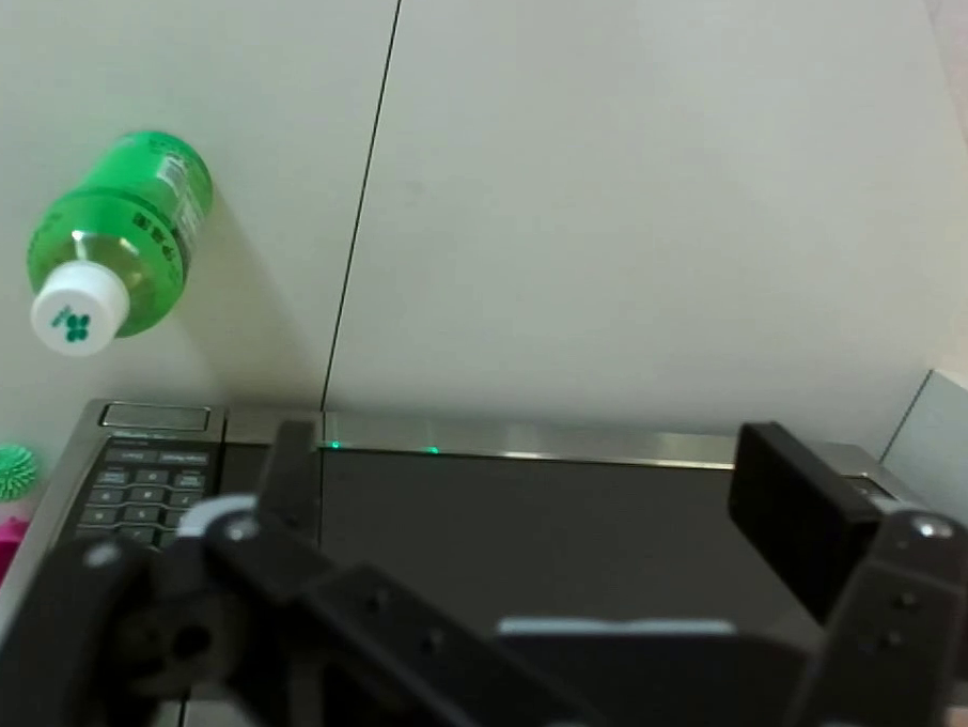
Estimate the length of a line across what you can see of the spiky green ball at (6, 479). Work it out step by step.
Physical span ~ 3.9 cm
Endpoints: (6, 444), (6, 501)
Span in the image = 501 - 444 = 57 px
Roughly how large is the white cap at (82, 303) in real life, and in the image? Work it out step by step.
Physical span ~ 3.6 cm
Endpoints: (55, 350), (104, 267)
Span in the image = sqrt((104 - 55)**2 + (350 - 267)**2) = 96 px
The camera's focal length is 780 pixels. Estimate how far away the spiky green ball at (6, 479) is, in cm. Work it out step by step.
Depth = focal length * physical span / span in the image = 780 * 3.9 / 57 = 53.4 cm
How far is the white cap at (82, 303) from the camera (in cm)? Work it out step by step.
Depth = focal length * physical span / span in the image = 780 * 3.6 / 96 = 29.2 cm
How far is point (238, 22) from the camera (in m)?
0.435
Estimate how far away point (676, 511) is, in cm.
49.1
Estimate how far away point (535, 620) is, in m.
0.385
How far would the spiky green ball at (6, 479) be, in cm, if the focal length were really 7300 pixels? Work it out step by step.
Depth = focal length * physical span / span in the image = 7300 * 3.9 / 57 = 499.5 cm
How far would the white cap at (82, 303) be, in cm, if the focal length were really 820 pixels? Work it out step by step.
Depth = focal length * physical span / span in the image = 820 * 3.6 / 96 = 30.8 cm
